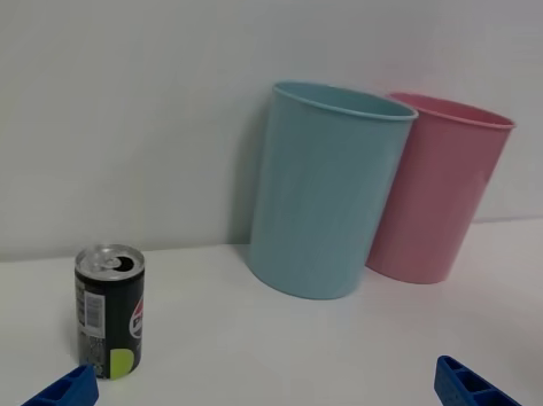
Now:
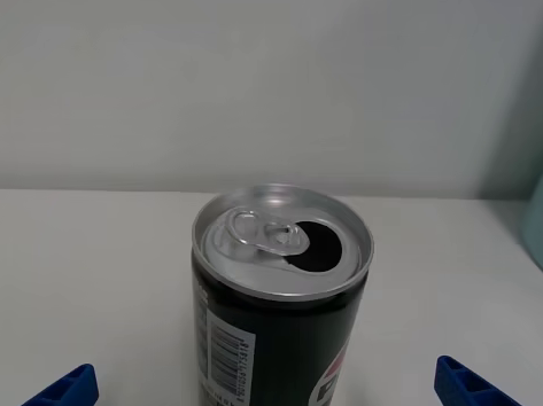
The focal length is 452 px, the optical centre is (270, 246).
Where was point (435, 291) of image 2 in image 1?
[201, 294]
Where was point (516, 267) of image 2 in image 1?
[245, 277]
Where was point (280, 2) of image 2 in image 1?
[95, 149]
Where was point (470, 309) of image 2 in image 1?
[218, 299]
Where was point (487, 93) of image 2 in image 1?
[218, 187]
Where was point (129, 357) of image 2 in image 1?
[31, 347]
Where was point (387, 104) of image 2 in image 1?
[165, 197]
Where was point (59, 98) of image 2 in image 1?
out of view
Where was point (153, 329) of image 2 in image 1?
[41, 333]
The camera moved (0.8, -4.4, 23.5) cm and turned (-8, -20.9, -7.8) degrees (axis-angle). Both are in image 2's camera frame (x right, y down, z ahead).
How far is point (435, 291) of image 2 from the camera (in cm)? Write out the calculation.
Same point in image 1: (201, 294)
Lens distortion: small
With the camera's turn undone = (201, 294) rotated by (8, 20.9, 7.8) degrees = (366, 232)
Disparity in x = 366 − 435 = -69 px
Pixels from centre = 366 − 270 = 96 px
Depth = (focal length × move right − pixels from centre × move ahead) ÷ disparity = (452 × 0.8 − 96 × 23.5) ÷ (-69) = (361.6 − 2256) ÷ (-69) = -1894.4 ÷ (-69) = 27.5 cm
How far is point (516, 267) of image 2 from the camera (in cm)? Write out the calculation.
Same point in image 1: (245, 277)
Lens distortion: small
With the camera's turn undone = (245, 277) rotated by (8, 20.9, 7.8) degrees = (415, 221)
Disparity in x = 415 − 516 = -101 px
Pixels from centre = 415 − 270 = 145 px
Depth = (focal length × move right − pixels from centre × move ahead) ÷ disparity = (452 × 0.8 − 145 × 23.5) ÷ (-101) = (361.6 − 3407.5) ÷ (-101) = -3045.9 ÷ (-101) = 30.2 cm
